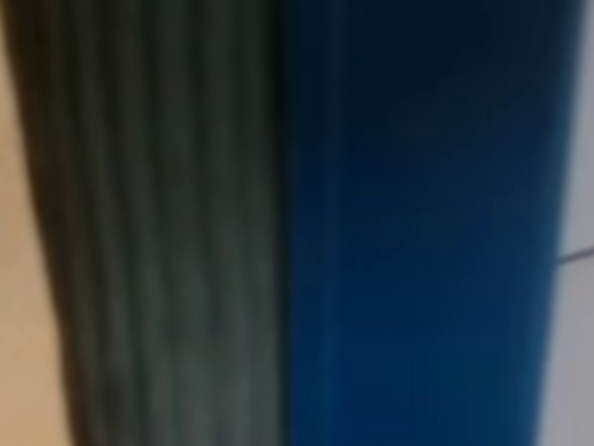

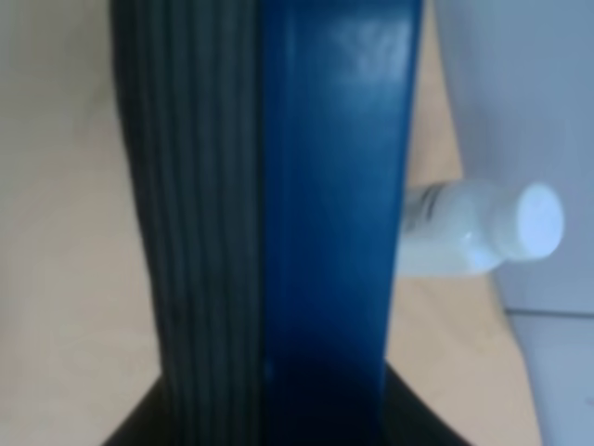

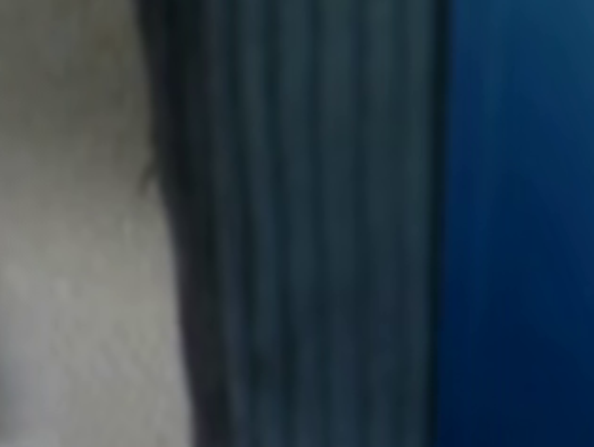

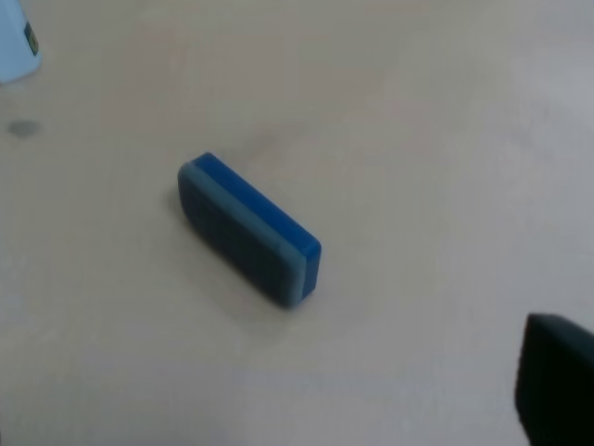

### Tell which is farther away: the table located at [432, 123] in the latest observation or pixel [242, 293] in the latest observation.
the table located at [432, 123] in the latest observation

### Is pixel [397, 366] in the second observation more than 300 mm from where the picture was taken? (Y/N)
Y

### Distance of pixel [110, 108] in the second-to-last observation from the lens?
115 mm

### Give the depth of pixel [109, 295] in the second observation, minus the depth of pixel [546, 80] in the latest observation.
-210 mm

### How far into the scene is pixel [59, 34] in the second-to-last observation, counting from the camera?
111 mm

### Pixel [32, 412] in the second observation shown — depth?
293 mm

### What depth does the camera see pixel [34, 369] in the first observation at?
437 mm

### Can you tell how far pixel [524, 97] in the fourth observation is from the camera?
515 mm

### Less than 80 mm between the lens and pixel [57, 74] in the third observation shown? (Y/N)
N

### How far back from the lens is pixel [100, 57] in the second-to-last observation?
113 mm

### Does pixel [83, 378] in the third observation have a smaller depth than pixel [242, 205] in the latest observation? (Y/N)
Y

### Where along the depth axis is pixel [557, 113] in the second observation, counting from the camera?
509 mm

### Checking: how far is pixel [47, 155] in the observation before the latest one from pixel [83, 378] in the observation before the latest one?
26 mm

